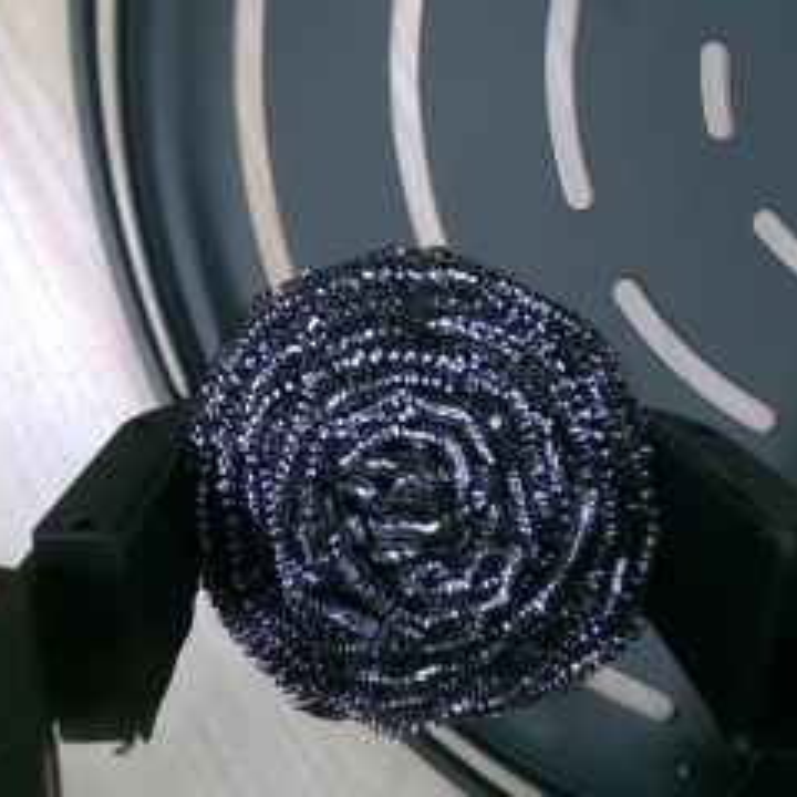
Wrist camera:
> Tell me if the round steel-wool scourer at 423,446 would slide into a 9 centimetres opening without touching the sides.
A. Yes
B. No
A.
